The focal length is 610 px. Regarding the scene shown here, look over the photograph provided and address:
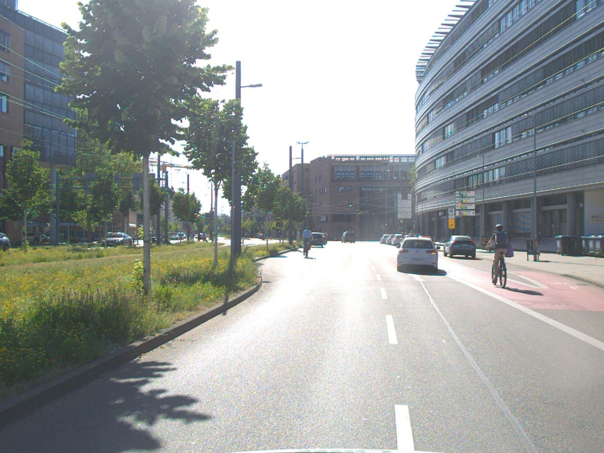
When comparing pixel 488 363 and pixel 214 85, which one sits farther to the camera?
pixel 214 85

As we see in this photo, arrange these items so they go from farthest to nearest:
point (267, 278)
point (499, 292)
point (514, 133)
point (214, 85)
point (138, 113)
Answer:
point (514, 133), point (267, 278), point (499, 292), point (214, 85), point (138, 113)

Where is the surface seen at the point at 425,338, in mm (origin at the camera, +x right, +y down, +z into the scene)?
(1779, 1537, 8748)

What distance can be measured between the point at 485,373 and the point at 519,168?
48113mm

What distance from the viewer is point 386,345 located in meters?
8.14

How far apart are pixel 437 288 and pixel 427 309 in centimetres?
508

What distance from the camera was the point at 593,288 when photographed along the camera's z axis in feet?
59.5

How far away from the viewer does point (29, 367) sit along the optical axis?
17.8 feet

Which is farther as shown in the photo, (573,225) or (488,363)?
(573,225)

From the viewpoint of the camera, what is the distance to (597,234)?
1679 inches

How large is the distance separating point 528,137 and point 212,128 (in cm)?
3538

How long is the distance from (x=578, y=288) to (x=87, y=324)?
1556 centimetres

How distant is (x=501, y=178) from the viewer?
54.9 metres

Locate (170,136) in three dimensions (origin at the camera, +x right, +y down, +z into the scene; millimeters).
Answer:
(-2322, -1519, 10802)

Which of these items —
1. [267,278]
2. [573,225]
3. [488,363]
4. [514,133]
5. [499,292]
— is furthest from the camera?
[514,133]

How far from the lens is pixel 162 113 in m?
10.0

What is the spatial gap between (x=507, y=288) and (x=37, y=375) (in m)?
15.0

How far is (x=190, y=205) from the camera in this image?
68468mm

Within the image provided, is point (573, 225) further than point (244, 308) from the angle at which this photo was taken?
Yes

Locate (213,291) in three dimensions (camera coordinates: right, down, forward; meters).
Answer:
(-1.77, 1.23, 12.16)

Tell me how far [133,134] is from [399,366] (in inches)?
248

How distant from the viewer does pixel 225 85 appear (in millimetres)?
11660

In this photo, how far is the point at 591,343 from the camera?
8714 millimetres
